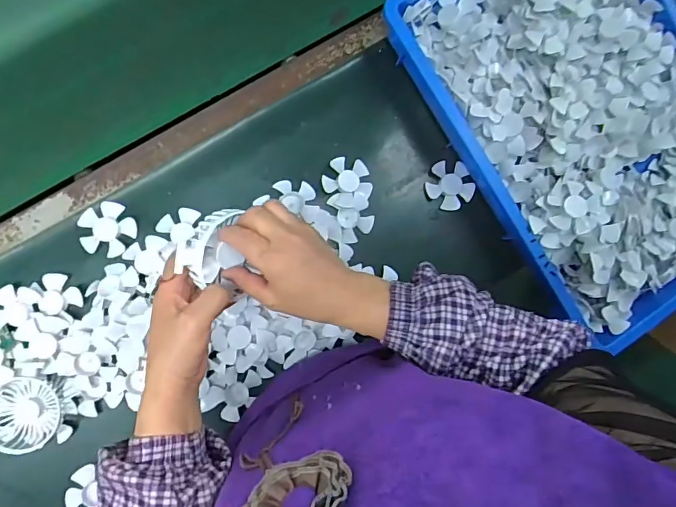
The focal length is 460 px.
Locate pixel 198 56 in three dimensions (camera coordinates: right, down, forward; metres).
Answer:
(-0.209, -0.295, 0.685)

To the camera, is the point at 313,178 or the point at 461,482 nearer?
the point at 461,482

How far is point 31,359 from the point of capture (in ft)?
1.974

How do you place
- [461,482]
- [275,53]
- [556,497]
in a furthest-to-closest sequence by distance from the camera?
[275,53] → [461,482] → [556,497]

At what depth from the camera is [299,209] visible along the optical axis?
660 mm

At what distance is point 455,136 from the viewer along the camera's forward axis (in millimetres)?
670

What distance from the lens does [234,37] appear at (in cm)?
68.4

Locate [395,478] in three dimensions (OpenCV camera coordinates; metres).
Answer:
(0.035, 0.137, 0.279)

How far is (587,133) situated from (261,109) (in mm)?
469

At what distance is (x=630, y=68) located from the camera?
682mm

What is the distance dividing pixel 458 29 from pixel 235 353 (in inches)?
22.10

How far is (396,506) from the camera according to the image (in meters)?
0.260

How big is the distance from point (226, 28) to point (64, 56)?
0.240 meters

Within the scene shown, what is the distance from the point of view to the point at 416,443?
297mm

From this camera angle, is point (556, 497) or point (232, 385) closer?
point (556, 497)

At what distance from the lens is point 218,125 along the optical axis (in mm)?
655

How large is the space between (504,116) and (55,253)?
25.79 inches

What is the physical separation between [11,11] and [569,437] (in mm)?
845

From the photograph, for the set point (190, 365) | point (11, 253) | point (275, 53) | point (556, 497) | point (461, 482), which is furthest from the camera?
point (275, 53)

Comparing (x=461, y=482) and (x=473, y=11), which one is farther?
(x=473, y=11)

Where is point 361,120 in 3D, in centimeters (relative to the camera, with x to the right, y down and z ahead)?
(3.5, -20.0, 68.6)

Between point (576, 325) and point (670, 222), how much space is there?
0.435m

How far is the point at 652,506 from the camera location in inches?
8.35
